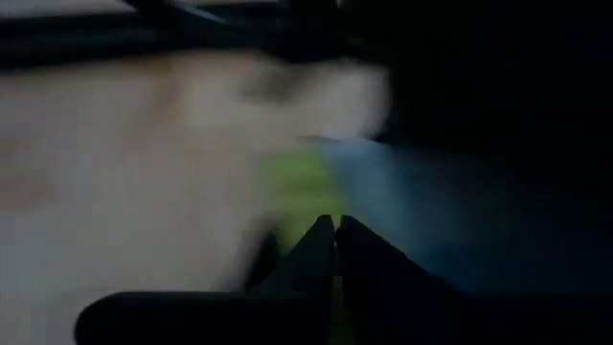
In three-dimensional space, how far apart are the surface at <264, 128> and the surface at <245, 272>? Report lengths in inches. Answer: 4.9 inches
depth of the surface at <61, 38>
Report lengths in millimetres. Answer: 282 millimetres
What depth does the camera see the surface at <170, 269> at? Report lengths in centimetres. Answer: 17.6 centimetres
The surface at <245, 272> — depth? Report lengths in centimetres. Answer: 17.9 centimetres
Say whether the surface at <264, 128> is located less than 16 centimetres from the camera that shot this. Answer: no
